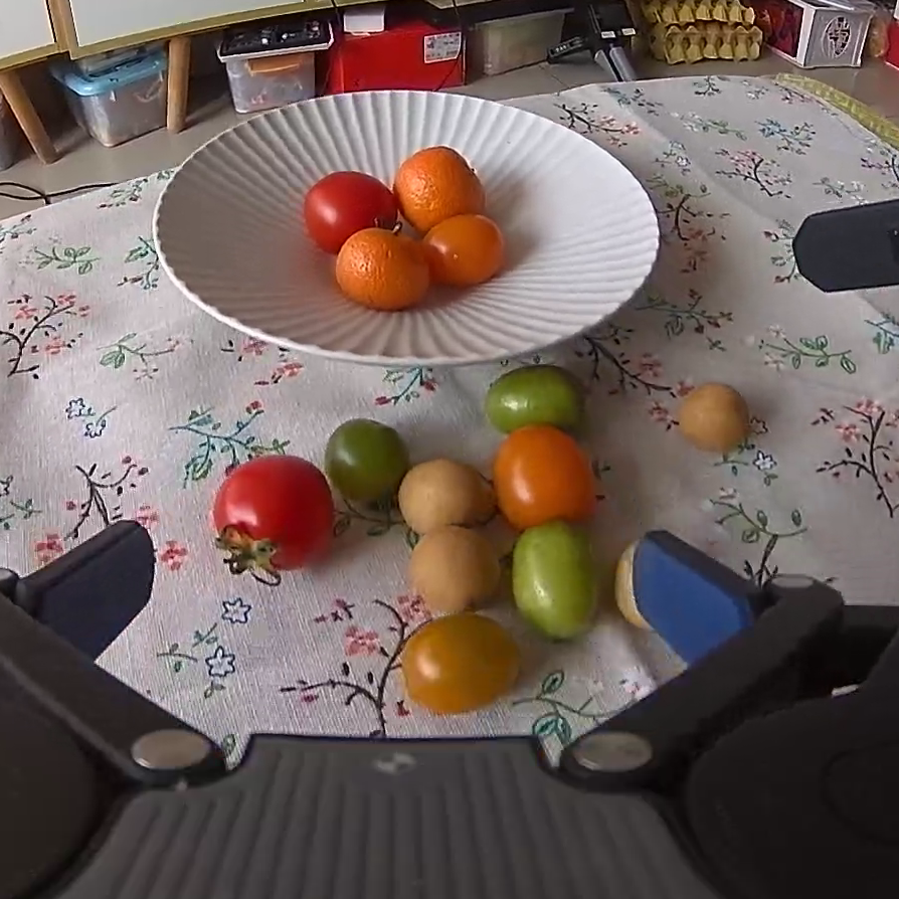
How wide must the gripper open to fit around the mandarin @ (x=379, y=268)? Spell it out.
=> four centimetres
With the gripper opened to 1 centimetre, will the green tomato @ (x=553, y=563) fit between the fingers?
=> nope
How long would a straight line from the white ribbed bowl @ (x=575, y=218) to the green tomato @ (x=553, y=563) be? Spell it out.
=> seventeen centimetres
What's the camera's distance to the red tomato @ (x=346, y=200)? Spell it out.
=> thirty-one centimetres
